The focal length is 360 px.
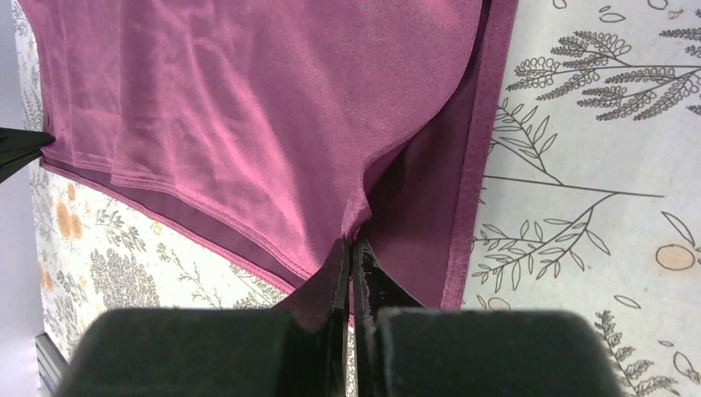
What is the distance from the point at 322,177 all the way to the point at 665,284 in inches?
5.46

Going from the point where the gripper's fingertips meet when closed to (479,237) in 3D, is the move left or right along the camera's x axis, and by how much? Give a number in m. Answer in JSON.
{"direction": "right", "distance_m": 0.049}

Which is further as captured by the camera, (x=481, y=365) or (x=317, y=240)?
(x=317, y=240)

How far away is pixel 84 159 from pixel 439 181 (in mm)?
363

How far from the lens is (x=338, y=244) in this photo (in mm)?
134

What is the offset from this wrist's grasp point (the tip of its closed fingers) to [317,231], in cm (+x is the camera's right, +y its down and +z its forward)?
(-1.8, -0.3, 3.5)

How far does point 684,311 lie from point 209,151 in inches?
9.42

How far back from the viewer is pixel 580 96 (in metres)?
0.112

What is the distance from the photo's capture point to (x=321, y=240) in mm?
184

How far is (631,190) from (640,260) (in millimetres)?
22

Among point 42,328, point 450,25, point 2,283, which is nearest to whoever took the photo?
point 450,25

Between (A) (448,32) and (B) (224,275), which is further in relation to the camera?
(B) (224,275)

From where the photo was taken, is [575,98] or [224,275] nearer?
[575,98]

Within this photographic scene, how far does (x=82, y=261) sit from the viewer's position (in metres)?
0.405

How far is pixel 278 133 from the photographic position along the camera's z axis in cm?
19.1

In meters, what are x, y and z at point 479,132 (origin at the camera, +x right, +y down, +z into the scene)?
(0.046, -0.026, 0.132)

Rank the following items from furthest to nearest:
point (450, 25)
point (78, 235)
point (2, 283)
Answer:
1. point (2, 283)
2. point (78, 235)
3. point (450, 25)

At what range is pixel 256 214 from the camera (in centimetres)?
21.2

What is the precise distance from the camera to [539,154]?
0.122 m

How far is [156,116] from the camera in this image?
0.856 ft

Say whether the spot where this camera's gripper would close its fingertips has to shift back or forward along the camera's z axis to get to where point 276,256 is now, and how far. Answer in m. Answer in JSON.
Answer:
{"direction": "forward", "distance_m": 0.056}

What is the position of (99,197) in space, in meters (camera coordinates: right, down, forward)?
(-0.250, -0.005, 0.348)

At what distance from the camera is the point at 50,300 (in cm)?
51.1

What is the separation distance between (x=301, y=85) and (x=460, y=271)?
0.118m

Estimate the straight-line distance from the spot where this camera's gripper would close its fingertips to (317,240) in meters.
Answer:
0.040

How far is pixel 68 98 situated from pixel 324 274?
0.395 m

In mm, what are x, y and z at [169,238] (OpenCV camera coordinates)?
(-144, 28, 278)
